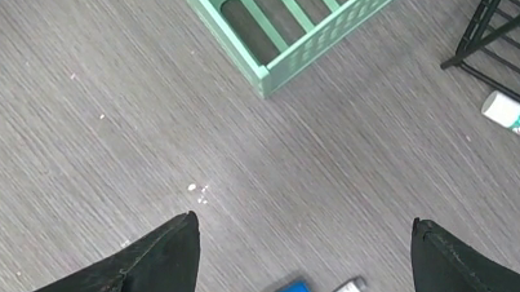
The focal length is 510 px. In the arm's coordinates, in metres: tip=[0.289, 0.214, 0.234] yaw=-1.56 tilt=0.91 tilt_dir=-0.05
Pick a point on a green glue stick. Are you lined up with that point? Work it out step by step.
Green glue stick: pixel (501, 110)
Where the gripper would land if lowered straight down: (284, 203)
Gap right in the image ≈ 0.154 m
Gap up in the image ≈ 0.067 m
Image right, in the arm's axes = (cos(yaw), sin(yaw)) = (cos(-1.56), sin(-1.56)) = (0.011, -1.000)
Image up, in the arm's axes = (-sin(yaw), cos(yaw)) = (1.000, 0.011)
Move = gap right × image right + gap up × image up = 0.154 × (0.011, -1.000) + 0.067 × (1.000, 0.011) = (0.069, -0.153) m
Goal = tip + move = (0.289, 0.214) + (0.069, -0.153) = (0.358, 0.061) m
Distance to move = √(0.069² + (-0.153)²) = 0.168 m
Lined up (within 0.02 m)? 0.168 ≥ 0.02, so no
